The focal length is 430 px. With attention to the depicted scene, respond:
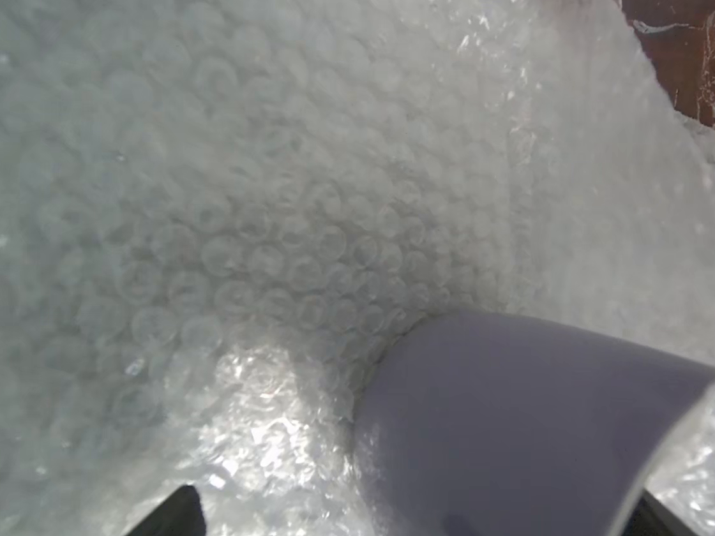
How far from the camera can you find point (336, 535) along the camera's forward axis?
13.5 cm

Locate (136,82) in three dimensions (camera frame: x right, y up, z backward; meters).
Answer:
(-0.047, 0.038, -0.098)

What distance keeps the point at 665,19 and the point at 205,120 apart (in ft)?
0.724

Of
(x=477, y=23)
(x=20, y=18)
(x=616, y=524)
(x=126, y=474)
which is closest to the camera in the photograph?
(x=616, y=524)

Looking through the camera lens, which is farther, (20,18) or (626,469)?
(20,18)

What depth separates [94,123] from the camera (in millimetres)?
97

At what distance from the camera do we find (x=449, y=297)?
14.5 cm

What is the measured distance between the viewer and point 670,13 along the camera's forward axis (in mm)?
192

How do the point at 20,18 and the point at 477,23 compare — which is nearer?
the point at 20,18

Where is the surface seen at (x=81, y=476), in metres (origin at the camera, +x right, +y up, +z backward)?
(-0.061, -0.044, -0.106)

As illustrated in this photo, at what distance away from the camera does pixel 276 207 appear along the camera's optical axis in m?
0.115

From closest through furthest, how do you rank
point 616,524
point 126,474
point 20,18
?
point 616,524 < point 20,18 < point 126,474

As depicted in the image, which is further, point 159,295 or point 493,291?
point 493,291

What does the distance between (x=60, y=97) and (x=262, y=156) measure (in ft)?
0.134

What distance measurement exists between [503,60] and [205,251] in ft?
0.371

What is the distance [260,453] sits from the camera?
0.405 ft

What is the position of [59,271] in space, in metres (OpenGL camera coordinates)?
(-0.062, -0.001, -0.098)

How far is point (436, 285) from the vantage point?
0.142 meters

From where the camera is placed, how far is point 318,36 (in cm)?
11.1

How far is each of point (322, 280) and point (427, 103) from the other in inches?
2.33

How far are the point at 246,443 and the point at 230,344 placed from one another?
27 mm

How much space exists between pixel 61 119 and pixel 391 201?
0.260 ft

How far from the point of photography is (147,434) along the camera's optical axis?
11.1 centimetres
